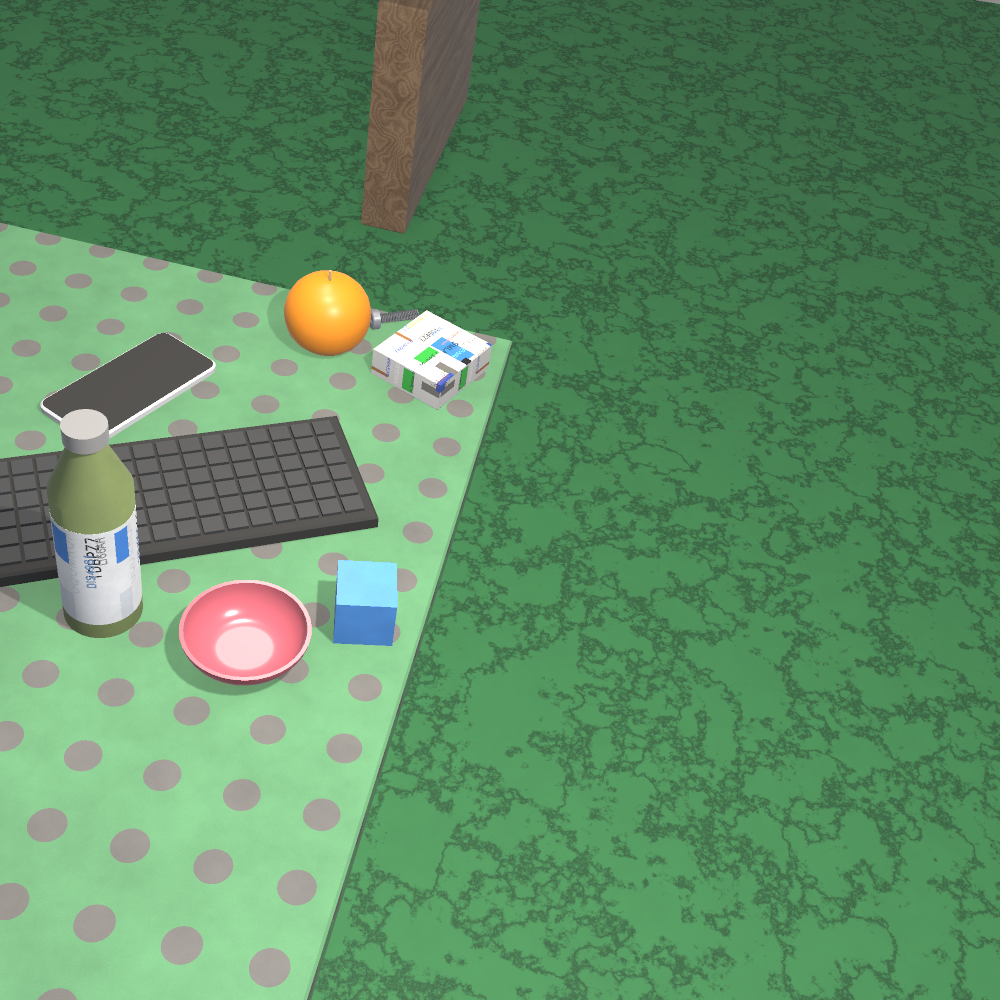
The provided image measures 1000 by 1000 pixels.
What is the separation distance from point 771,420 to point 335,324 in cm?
147.9

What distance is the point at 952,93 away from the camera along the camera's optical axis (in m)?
3.678

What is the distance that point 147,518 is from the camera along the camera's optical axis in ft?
3.380

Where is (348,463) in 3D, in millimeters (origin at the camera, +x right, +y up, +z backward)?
(-128, 31, -1108)

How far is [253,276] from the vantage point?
2.596 meters

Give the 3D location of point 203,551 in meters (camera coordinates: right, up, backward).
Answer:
(-0.232, -0.040, -1.025)

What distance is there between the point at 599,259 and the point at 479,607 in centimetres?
105.4

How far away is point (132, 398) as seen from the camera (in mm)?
1136

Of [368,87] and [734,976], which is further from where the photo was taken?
[368,87]

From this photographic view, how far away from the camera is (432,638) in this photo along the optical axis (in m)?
1.997

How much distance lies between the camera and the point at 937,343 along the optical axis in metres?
2.768

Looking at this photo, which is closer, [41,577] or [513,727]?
[41,577]

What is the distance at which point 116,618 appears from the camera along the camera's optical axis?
949mm

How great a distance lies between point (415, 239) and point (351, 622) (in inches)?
75.39

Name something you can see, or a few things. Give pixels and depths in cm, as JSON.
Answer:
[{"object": "phone", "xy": [133, 383], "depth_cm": 115.1}, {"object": "bowl", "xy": [245, 632], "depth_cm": 97.5}]

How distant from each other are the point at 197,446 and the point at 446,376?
0.767 ft

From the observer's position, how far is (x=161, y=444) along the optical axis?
3.569ft

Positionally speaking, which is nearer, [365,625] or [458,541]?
[365,625]
